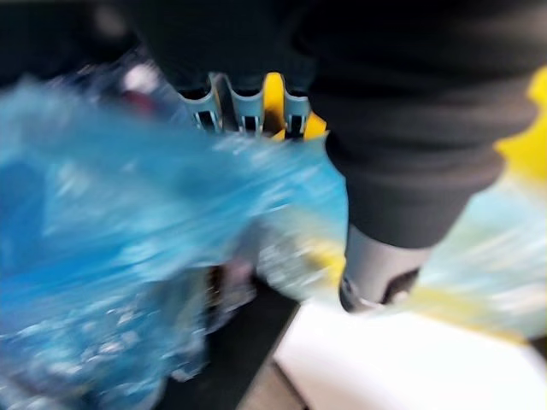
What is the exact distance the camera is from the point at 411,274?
9.7cm

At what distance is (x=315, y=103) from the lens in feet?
0.169

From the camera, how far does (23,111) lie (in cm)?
8.9

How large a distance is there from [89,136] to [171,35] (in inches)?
2.57

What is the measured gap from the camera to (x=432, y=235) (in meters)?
0.076

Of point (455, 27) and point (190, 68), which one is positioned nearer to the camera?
point (455, 27)

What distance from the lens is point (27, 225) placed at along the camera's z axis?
0.095m

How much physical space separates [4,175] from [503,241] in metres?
0.242

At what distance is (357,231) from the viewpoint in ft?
0.261

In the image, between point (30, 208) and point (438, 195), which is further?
point (30, 208)

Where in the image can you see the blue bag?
[129, 213]

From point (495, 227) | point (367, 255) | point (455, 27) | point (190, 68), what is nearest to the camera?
point (455, 27)

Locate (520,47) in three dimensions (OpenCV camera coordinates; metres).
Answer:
(0.038, -0.026, 0.041)

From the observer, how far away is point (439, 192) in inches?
2.66

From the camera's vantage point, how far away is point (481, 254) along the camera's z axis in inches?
6.40

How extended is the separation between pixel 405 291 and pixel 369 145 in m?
0.072

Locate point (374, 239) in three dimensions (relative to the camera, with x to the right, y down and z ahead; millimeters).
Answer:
(28, 8, 78)

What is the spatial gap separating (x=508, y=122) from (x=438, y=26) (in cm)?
3.4
